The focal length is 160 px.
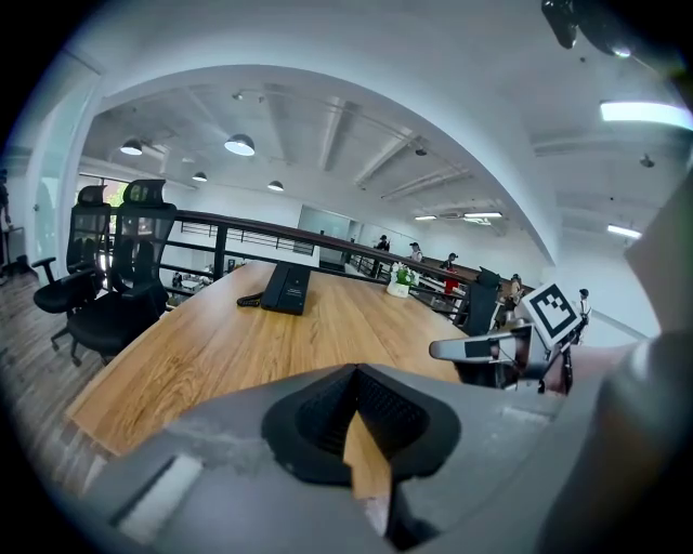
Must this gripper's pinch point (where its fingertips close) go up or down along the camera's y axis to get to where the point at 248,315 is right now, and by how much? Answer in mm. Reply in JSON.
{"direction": "down", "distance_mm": 41}

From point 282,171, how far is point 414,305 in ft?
21.833

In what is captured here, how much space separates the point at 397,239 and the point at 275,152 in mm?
5584

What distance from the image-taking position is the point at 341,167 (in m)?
5.032

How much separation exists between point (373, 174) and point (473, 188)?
3.138 meters

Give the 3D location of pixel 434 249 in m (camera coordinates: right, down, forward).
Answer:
(3.468, -1.203, 6.075)

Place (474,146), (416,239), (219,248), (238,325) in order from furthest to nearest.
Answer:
1. (416,239)
2. (474,146)
3. (219,248)
4. (238,325)

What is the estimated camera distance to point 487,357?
13.6 centimetres

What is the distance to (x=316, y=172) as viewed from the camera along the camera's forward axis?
5470 millimetres

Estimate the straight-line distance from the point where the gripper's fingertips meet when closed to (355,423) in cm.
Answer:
17.2

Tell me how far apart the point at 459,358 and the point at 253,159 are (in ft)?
23.972

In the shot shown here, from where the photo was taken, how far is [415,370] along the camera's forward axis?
1.092ft

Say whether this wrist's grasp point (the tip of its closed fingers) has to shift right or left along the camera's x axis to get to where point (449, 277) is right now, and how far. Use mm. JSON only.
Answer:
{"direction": "right", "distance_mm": 1029}

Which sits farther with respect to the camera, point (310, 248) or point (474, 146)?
point (310, 248)

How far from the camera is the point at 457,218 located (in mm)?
4935

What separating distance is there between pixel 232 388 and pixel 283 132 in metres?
5.527

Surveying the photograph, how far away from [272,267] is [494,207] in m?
5.939

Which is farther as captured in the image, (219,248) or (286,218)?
(286,218)

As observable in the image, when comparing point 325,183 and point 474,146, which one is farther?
point 325,183

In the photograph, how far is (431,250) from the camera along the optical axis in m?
6.182

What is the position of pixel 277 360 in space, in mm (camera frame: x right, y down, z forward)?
(-130, 151, 270)

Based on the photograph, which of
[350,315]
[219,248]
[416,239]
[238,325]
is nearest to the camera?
[238,325]

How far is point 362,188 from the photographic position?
5.957 meters

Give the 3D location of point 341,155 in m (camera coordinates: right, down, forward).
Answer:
(-0.209, -3.844, 4.345)

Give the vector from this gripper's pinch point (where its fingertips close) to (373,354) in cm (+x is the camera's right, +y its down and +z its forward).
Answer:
(5.1, 12.6, 25.6)

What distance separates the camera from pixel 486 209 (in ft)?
12.966

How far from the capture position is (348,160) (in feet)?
14.997
